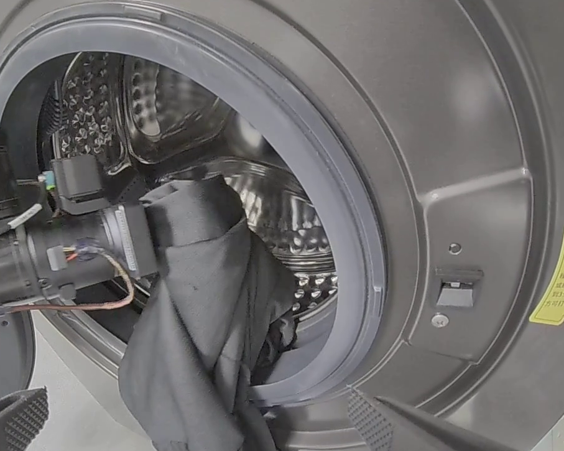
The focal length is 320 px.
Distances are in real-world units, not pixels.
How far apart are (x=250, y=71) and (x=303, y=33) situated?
0.079 ft

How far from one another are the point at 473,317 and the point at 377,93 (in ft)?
0.37

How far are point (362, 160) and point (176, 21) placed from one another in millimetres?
92

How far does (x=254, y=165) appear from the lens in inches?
18.98

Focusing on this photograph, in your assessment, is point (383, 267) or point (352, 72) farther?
point (383, 267)

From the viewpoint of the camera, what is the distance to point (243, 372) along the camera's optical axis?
0.24 metres

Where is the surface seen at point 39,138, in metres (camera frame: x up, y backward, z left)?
(0.085, -0.238, 0.220)

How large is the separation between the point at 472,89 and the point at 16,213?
24.2 centimetres

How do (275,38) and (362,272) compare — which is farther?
(362,272)

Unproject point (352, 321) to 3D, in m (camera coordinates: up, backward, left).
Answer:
(-0.051, -0.174, -0.039)

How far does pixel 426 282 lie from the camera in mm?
151

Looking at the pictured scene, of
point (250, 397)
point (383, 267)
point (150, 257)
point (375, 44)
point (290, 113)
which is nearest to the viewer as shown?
point (375, 44)

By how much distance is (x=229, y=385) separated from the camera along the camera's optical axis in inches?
8.93

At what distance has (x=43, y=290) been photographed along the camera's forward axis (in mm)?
172

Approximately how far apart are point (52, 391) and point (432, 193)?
35.02 inches

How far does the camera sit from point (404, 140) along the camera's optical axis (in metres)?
0.12

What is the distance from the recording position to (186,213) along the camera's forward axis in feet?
0.69

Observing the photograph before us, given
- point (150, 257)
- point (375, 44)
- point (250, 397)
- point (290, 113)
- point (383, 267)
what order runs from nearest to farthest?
point (375, 44), point (290, 113), point (383, 267), point (150, 257), point (250, 397)

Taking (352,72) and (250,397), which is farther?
(250,397)

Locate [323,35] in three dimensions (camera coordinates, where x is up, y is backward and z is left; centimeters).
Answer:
(6.6, -10.6, -1.7)

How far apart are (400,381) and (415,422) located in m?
0.12

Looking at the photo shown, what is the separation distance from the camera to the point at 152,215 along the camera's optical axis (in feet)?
0.69

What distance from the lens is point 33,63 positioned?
131 millimetres
